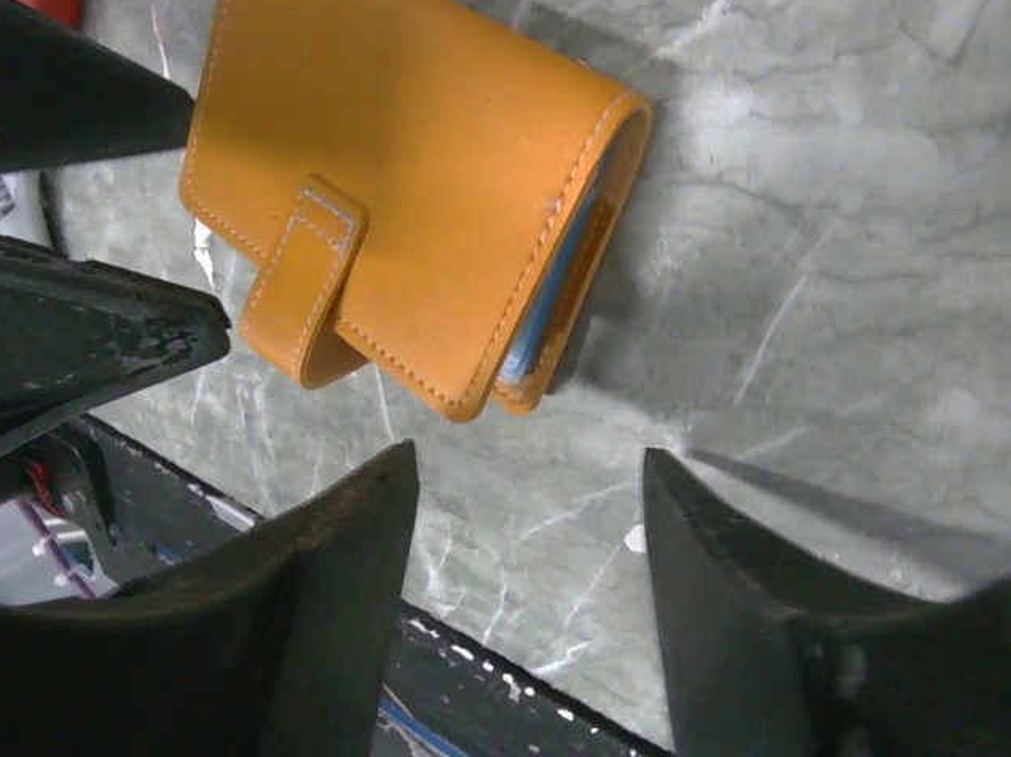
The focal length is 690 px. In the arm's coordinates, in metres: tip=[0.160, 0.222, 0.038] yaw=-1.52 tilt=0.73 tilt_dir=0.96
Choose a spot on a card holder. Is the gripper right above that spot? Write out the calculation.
Card holder: at (413, 152)
Spot straight below the gripper: (592, 411)
Gap right in the picture ≈ -0.027 m
Gap up in the picture ≈ 0.061 m
Picture right, in the arm's axes = (cos(yaw), sin(yaw)) = (cos(-1.52), sin(-1.52)) = (0.051, -0.999)
Picture up, in the arm's axes = (-sin(yaw), cos(yaw)) = (0.999, 0.051)
Move = gap right × picture right + gap up × picture up = -0.027 × (0.051, -0.999) + 0.061 × (0.999, 0.051) = (0.060, 0.030) m
New position = tip + move = (0.160, 0.222) + (0.060, 0.030) = (0.220, 0.252) m
Length of the move = √(0.060² + 0.030²) = 0.067 m
Lined up (within 0.02 m)? 0.067 ≥ 0.02, so no
